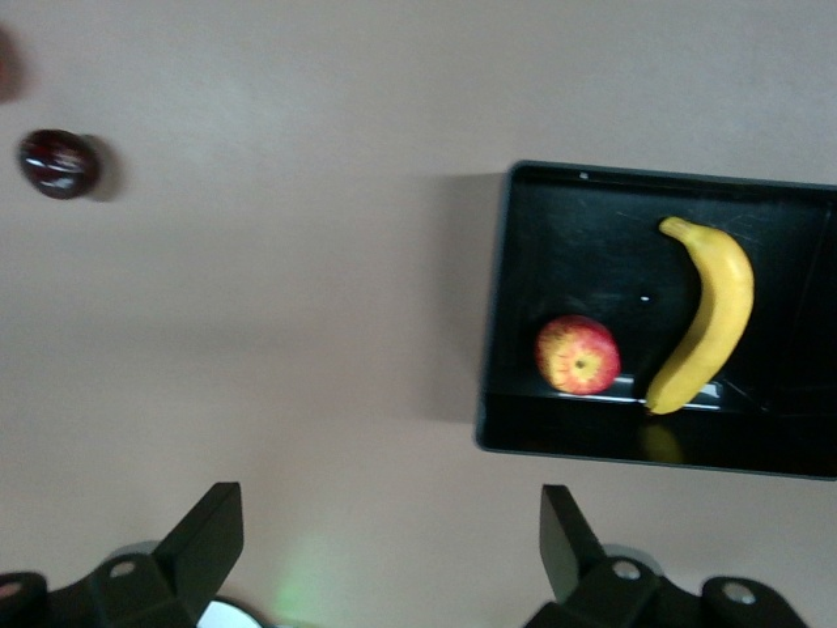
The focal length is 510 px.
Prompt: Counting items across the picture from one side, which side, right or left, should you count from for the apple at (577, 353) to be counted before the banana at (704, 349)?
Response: Left.

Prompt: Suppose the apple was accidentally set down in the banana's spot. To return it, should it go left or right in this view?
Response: Left.

